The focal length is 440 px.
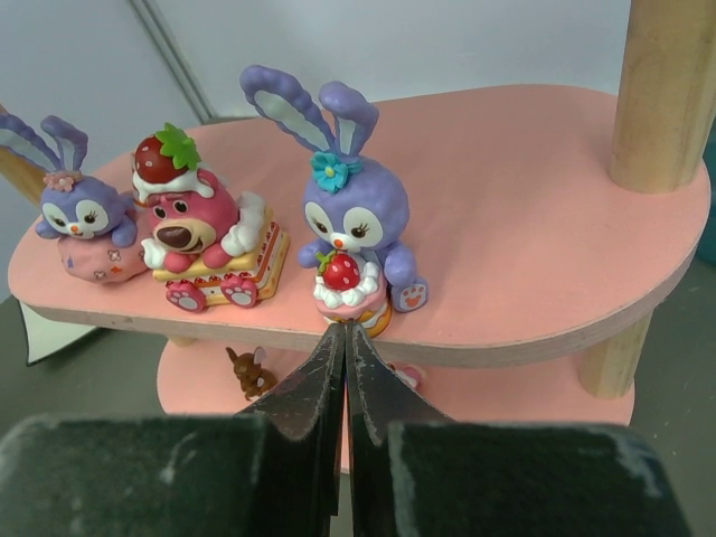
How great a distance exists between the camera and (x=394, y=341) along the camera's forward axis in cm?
15.7

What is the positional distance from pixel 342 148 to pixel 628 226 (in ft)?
0.362

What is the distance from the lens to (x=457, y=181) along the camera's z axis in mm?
206

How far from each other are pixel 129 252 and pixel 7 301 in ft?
1.876

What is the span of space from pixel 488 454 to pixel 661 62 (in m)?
0.156

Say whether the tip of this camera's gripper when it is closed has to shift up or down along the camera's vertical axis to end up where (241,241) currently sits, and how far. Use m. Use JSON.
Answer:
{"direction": "up", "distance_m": 0.032}

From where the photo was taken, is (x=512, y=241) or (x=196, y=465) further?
(x=512, y=241)

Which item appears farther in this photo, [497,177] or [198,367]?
[198,367]

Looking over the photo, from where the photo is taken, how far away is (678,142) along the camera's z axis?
0.495ft

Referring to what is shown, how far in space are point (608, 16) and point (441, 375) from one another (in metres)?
0.458

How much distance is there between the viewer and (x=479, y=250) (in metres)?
0.173

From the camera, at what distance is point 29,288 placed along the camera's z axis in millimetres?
252

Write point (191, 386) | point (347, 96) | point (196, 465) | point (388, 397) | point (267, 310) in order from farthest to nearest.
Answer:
1. point (191, 386)
2. point (267, 310)
3. point (347, 96)
4. point (388, 397)
5. point (196, 465)

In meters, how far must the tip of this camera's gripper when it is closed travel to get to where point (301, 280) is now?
0.048

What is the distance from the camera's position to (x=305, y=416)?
74mm

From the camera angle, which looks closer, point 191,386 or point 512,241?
point 512,241

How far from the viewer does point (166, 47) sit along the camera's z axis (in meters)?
0.808

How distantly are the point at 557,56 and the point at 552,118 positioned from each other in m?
0.409

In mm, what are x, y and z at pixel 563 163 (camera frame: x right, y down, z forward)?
(91, -48, 193)

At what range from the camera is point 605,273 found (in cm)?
15.0

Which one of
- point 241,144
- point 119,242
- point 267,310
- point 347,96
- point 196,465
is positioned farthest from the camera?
point 241,144

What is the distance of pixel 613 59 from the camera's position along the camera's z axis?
51.8 cm

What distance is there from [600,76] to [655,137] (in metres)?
0.475

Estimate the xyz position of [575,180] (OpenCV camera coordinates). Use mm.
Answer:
(92, -39, 184)

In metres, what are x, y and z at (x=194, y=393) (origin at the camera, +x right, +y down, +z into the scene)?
(-0.142, 0.105, 0.379)

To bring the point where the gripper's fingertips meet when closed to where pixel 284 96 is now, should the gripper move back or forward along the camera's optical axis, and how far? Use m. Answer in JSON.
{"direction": "back", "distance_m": 0.031}

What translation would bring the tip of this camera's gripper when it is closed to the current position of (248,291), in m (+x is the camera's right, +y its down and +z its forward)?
(-0.040, -0.012, 0.028)
